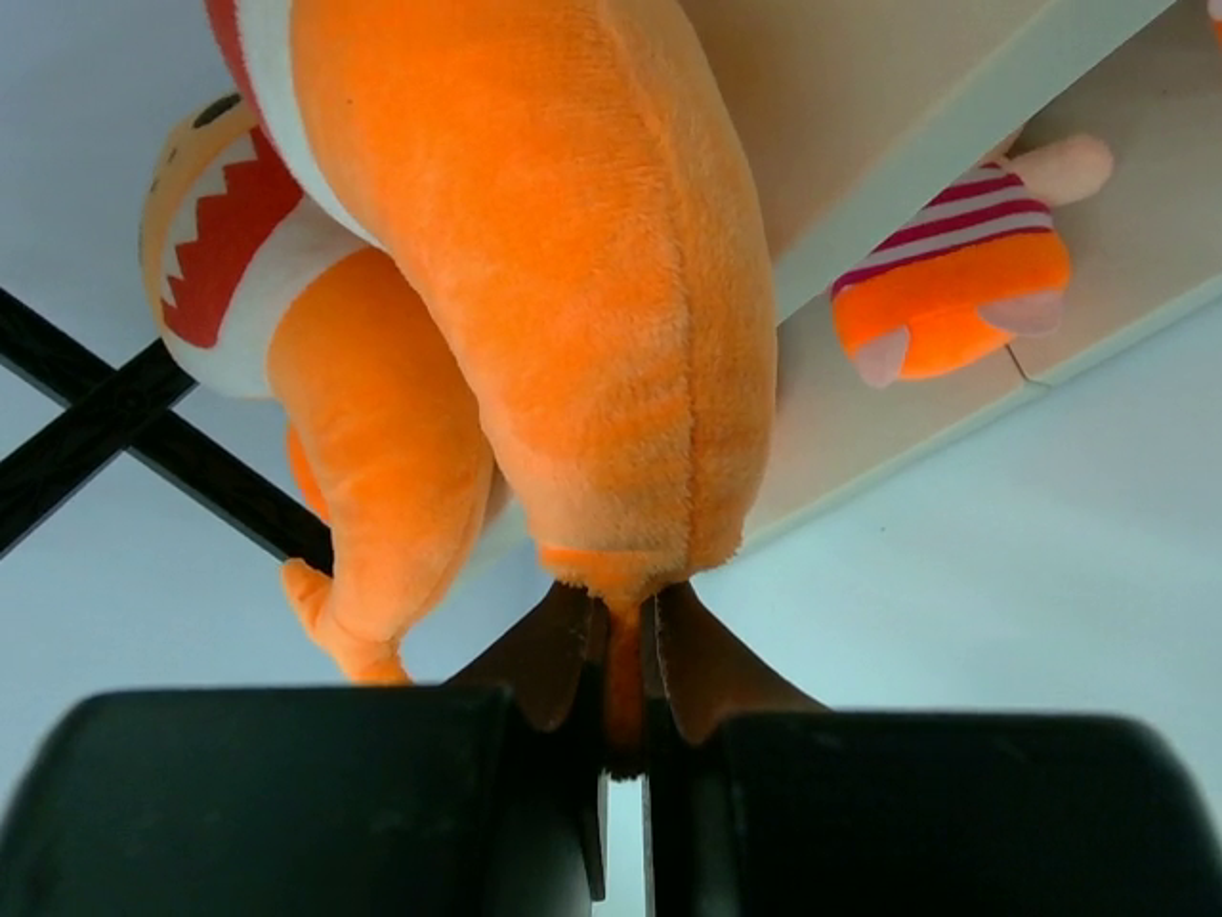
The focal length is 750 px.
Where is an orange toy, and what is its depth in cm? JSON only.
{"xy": [541, 157], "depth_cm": 8.7}
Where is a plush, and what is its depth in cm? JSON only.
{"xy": [969, 277], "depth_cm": 26.8}
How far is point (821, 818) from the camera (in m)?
0.031
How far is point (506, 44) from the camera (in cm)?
8.7
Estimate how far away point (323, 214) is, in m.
0.226
